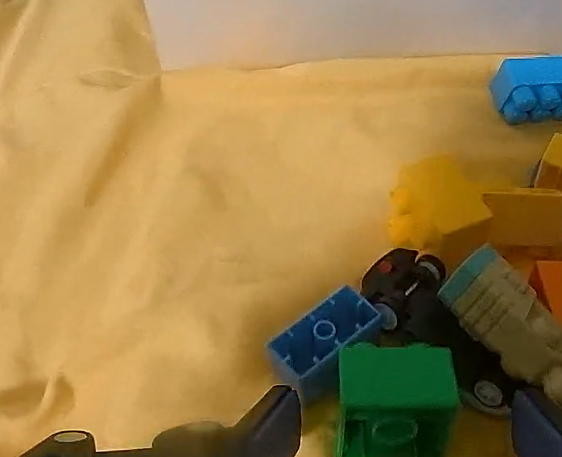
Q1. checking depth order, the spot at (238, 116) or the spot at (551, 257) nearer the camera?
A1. The spot at (551, 257) is the nearer one.

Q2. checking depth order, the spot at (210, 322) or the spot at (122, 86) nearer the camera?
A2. The spot at (210, 322) is the nearer one.

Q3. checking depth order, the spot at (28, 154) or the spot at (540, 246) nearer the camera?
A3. The spot at (540, 246) is the nearer one.

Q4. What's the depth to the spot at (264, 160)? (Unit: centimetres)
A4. The spot at (264, 160) sits about 24.6 cm away.

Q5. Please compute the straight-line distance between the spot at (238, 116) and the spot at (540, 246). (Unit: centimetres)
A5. Around 13.9 cm.

